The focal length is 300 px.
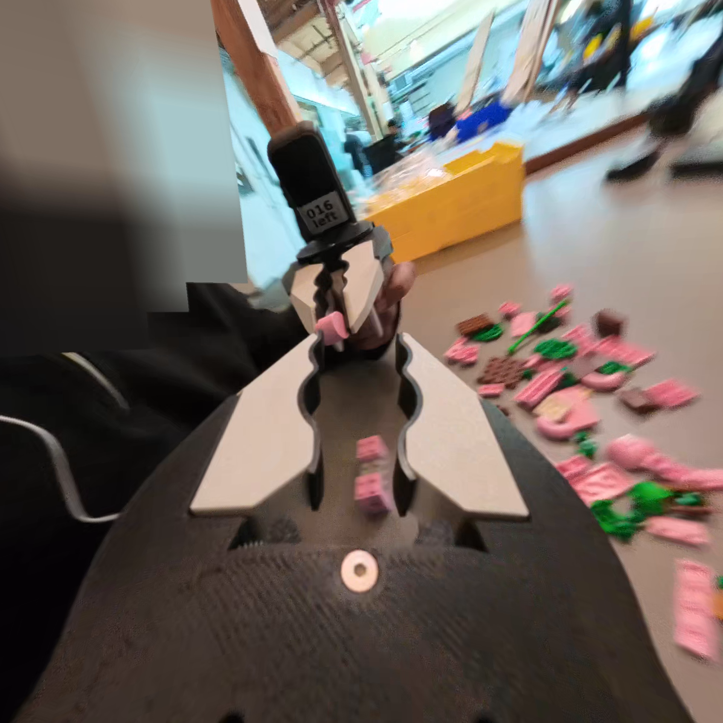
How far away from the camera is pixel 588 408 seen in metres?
0.190

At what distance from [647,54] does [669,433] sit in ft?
19.188

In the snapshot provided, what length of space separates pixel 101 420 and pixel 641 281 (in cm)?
45.1

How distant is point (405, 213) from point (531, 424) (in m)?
0.416

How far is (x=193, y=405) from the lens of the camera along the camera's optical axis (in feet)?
0.951

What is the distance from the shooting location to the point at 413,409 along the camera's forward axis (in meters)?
0.099

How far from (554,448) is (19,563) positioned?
12.51 inches

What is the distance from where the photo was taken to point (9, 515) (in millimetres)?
169

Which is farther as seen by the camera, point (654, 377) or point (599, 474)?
point (654, 377)

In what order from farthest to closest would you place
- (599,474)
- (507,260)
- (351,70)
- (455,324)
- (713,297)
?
(351,70)
(507,260)
(455,324)
(713,297)
(599,474)

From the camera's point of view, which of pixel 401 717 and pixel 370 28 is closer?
pixel 401 717

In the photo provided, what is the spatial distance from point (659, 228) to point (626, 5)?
55.77 inches

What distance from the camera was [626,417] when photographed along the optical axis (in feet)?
0.596

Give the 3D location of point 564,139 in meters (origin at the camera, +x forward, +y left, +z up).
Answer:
(0.667, -0.446, 0.488)

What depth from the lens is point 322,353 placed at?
0.426 ft

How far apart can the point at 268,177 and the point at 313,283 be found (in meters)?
5.629

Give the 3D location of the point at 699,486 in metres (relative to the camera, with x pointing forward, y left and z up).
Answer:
(0.139, -0.155, -0.057)

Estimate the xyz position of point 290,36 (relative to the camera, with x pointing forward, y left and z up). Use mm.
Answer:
(4470, 1052, 4792)

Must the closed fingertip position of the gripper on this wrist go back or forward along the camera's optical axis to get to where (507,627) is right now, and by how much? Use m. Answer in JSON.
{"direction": "back", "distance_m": 0.109}

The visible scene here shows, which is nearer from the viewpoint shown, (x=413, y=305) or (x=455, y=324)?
(x=455, y=324)

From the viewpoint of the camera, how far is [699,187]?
1.117 ft

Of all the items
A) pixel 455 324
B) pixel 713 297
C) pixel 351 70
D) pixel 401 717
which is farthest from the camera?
pixel 351 70

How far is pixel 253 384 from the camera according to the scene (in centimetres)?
9.8

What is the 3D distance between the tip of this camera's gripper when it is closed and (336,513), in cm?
13.5

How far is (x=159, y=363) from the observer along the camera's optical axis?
0.918ft

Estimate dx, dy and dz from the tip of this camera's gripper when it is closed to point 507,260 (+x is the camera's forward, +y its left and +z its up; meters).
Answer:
(0.250, -0.194, 0.120)

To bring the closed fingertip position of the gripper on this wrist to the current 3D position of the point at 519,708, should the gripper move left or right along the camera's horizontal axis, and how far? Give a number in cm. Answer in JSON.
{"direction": "right", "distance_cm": 2.0}
